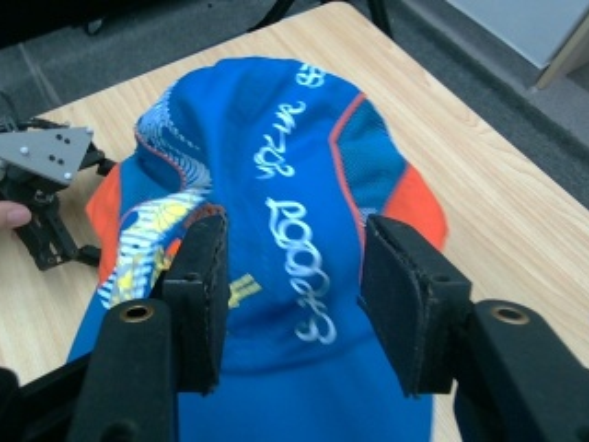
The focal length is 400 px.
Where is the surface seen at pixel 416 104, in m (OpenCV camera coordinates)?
(0.157, -0.151, 0.530)

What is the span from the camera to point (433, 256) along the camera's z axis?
0.081m

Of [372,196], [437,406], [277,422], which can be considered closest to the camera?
[277,422]

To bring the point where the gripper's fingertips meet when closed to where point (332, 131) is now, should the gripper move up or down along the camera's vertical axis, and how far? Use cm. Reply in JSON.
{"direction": "up", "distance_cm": 4.4}

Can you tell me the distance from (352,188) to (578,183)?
1408 millimetres

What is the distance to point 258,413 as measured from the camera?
0.127 meters

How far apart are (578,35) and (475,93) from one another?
0.307 m

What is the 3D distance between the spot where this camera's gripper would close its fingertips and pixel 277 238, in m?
0.019

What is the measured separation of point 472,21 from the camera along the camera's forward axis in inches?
61.25

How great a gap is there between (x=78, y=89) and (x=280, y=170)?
1.463m

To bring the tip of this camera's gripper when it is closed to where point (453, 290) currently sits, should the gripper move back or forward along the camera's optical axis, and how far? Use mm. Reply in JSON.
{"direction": "back", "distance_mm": 41}

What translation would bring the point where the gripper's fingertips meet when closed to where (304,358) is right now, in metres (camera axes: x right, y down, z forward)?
(0.003, 0.038, 0.018)

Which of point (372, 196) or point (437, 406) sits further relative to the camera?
point (437, 406)

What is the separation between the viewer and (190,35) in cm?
151.0

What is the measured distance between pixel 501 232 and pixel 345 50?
32.2 cm

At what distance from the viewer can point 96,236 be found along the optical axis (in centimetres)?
40.2

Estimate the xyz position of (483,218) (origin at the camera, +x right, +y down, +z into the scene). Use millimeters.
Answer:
(203, -3, 450)

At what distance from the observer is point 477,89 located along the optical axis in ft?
4.788

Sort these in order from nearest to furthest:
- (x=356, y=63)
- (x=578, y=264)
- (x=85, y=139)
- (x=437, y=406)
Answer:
(x=85, y=139) < (x=437, y=406) < (x=578, y=264) < (x=356, y=63)

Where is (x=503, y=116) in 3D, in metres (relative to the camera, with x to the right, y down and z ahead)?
(0.700, -0.351, 1.401)

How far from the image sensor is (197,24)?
154.5 centimetres

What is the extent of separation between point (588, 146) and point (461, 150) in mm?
1138

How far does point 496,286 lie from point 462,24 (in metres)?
1.484

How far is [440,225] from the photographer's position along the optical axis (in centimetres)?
18.5

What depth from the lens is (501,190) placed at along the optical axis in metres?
0.471

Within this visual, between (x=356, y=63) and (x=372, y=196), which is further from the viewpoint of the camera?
(x=356, y=63)

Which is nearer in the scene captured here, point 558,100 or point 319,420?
point 319,420
